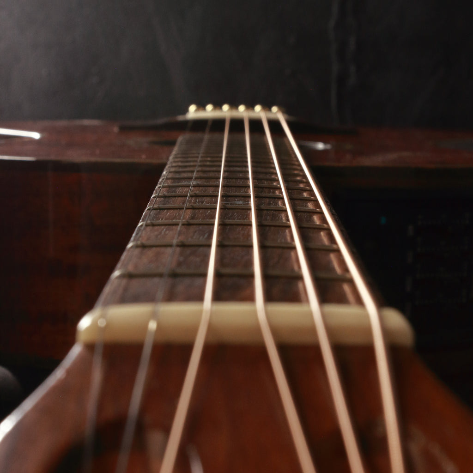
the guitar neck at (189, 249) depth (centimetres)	12.8
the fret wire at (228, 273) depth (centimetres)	11.7
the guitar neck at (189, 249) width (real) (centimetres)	5.1
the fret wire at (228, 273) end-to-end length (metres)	0.039
